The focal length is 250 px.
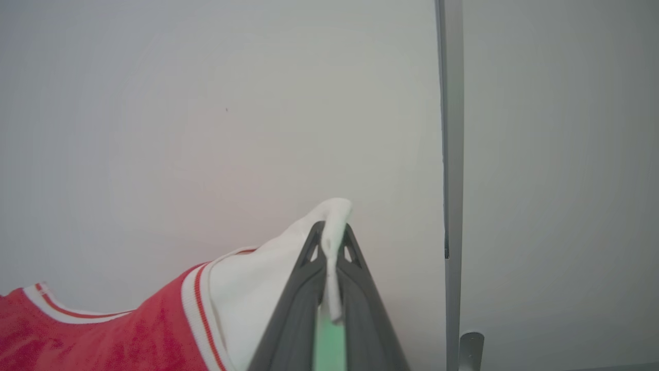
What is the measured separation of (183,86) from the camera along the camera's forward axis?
0.327 metres
